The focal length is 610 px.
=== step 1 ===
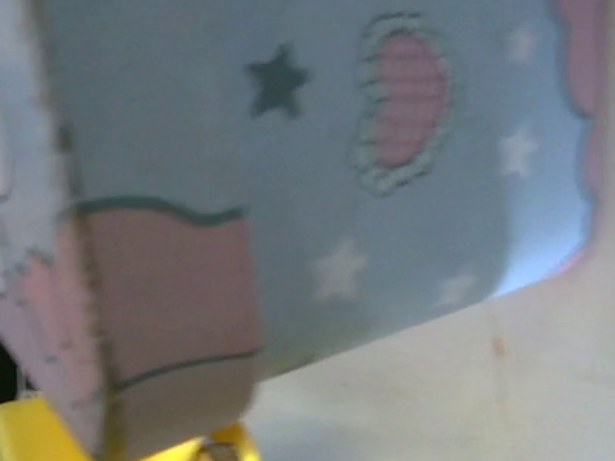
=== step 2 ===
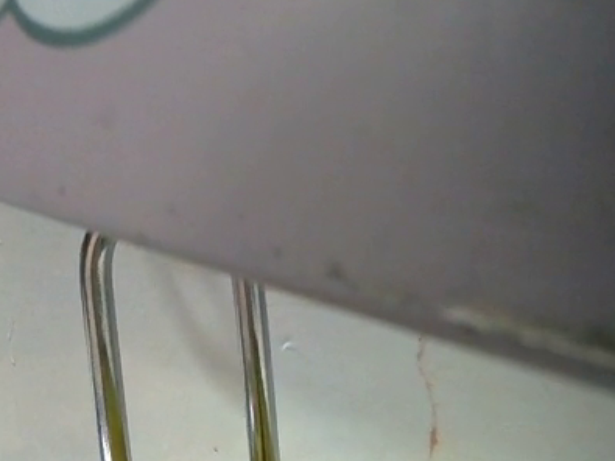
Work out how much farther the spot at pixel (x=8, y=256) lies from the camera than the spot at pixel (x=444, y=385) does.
Approximately 70 millimetres.
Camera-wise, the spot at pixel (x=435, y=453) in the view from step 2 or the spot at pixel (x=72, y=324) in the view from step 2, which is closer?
The spot at pixel (x=435, y=453) in the view from step 2.
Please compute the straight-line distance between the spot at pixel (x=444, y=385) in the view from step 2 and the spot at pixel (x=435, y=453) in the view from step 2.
Approximately 12 millimetres.
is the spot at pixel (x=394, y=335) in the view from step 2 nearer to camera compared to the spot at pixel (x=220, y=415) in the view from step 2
Yes.
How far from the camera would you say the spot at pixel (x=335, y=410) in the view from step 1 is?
Approximately 159 millimetres.
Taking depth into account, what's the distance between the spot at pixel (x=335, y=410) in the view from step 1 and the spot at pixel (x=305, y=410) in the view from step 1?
Approximately 15 millimetres.
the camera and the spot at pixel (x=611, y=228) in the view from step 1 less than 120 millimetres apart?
Yes.
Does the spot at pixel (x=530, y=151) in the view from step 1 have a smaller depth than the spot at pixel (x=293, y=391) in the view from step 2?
Yes.
